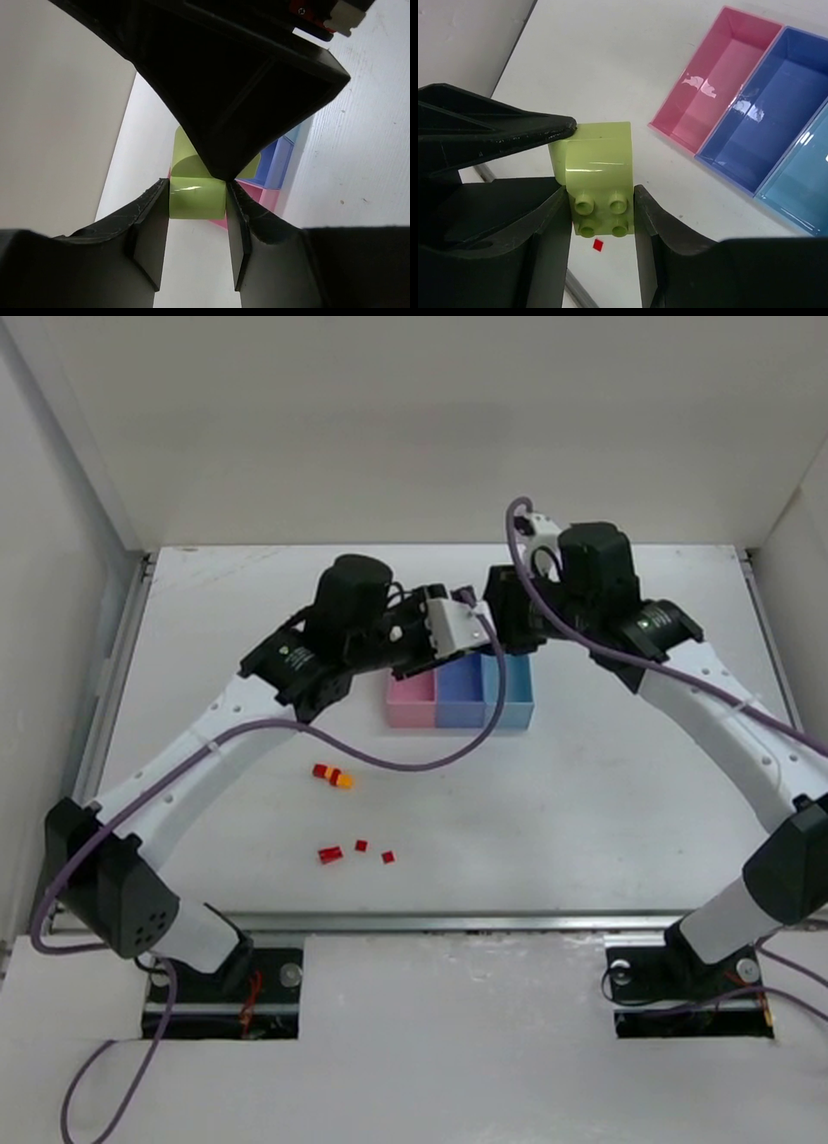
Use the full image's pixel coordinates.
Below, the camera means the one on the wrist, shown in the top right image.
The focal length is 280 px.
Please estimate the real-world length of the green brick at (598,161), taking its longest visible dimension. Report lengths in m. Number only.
0.059
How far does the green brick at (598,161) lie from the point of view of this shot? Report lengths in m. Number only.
0.134
